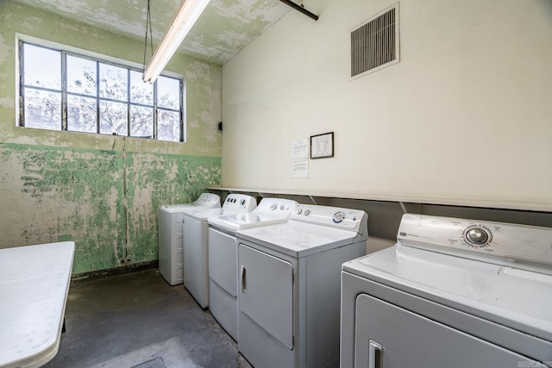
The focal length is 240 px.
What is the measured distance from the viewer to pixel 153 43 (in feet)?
10.9

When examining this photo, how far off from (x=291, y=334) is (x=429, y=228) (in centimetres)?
94

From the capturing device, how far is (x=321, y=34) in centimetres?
230

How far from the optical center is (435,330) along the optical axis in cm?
79

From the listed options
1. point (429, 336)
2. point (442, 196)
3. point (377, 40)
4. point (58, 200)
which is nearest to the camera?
point (429, 336)

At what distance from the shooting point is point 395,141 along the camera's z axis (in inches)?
69.2

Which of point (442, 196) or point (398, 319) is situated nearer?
point (398, 319)

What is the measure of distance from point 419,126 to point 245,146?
2253mm

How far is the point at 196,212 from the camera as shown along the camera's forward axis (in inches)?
105

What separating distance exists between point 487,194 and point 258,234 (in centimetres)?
137

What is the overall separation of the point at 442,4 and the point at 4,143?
13.4 feet

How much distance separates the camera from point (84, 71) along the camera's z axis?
9.90 feet

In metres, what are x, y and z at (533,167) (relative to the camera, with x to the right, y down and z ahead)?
(1.30, -0.08, 1.22)

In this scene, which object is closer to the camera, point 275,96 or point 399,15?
point 399,15

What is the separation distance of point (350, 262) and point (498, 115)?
3.82 ft

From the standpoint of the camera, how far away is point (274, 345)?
4.82 ft

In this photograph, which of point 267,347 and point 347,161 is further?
point 347,161

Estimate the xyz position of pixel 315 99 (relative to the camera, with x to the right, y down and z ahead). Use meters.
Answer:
(0.38, -0.83, 2.36)

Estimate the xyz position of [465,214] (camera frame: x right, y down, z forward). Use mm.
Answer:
(1134, 181, 1445)

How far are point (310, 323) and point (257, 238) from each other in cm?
57

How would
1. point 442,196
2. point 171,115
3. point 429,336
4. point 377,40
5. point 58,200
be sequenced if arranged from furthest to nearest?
point 171,115 > point 58,200 > point 377,40 > point 442,196 > point 429,336

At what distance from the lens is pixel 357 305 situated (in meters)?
1.00

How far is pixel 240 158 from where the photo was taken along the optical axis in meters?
3.52
